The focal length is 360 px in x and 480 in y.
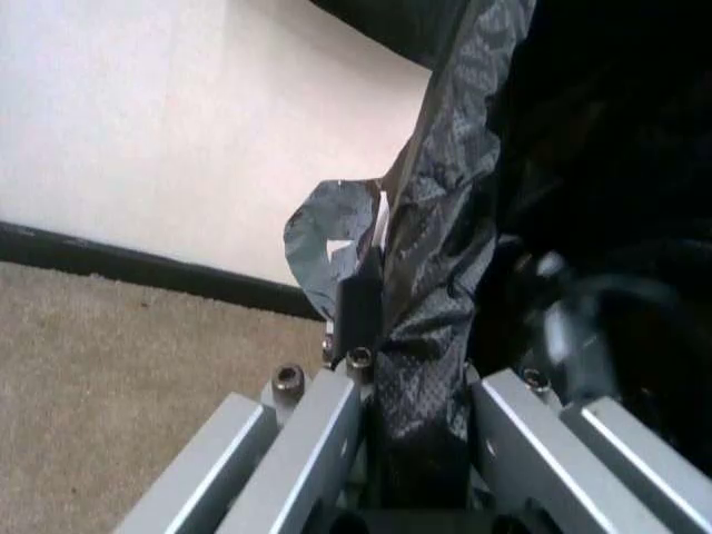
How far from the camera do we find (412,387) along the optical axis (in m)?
0.09

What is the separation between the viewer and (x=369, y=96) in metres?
0.47

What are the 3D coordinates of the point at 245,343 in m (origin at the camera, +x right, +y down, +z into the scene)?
(-0.180, 0.093, 0.601)

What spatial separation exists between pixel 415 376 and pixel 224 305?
0.58m

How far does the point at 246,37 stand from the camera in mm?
408

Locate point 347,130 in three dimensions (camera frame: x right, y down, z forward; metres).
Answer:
(-0.006, -0.143, 0.493)

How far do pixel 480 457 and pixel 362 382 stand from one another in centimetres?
3.3

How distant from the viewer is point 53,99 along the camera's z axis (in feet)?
1.32

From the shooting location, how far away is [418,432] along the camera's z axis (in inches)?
3.33

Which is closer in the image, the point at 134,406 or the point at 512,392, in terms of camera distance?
the point at 512,392

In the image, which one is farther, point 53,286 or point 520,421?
point 53,286

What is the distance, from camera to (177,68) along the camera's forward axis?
1.349 feet

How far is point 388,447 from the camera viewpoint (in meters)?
0.09

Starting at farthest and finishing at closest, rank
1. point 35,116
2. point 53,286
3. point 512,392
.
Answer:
point 53,286, point 35,116, point 512,392

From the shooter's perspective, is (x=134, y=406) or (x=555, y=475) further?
(x=134, y=406)

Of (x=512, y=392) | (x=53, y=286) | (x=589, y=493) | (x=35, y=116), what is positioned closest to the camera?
(x=589, y=493)

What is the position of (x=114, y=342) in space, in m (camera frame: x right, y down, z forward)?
(-0.337, 0.077, 0.503)

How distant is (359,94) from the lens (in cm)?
46.8

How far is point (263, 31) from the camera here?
1.339ft

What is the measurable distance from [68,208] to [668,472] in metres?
0.61

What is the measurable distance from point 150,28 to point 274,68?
0.437 ft

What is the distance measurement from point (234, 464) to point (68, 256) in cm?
58.2
